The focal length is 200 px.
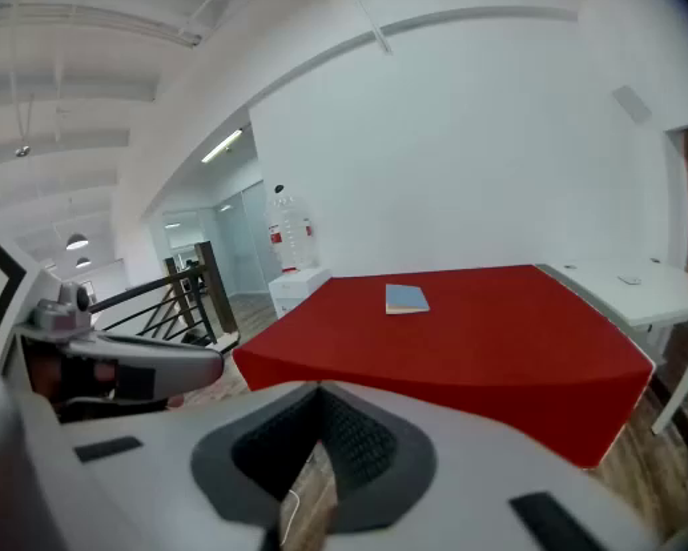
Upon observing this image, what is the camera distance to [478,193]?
0.889m

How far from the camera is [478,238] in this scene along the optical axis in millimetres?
950

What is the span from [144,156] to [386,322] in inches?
151.07

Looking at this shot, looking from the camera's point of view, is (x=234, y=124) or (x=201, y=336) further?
(x=201, y=336)

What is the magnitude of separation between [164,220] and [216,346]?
11.145 feet

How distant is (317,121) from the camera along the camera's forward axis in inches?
41.49

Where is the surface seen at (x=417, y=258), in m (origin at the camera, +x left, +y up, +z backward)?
(-0.404, 0.092, -1.099)

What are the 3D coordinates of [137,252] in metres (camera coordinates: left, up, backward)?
(3.976, 0.503, -2.724)

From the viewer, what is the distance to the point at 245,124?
1.453m

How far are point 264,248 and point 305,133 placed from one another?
3323 mm

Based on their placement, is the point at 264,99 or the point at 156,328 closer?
the point at 264,99

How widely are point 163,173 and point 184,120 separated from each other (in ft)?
2.629

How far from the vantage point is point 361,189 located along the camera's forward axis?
1.100m

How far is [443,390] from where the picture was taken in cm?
36.8

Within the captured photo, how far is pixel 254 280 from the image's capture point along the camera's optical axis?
4.465 metres

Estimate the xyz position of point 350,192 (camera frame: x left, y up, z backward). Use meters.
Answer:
(-0.045, 0.479, -1.124)

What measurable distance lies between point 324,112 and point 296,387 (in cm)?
139.6

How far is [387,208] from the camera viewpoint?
3.536ft

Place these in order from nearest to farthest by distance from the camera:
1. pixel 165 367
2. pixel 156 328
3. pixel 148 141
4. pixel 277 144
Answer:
pixel 165 367 → pixel 277 144 → pixel 148 141 → pixel 156 328

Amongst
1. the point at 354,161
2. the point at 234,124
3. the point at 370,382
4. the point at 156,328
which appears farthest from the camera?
the point at 156,328

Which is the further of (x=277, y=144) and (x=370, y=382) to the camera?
(x=277, y=144)

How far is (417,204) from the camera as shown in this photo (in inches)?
40.03

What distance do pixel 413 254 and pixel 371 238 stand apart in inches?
9.75
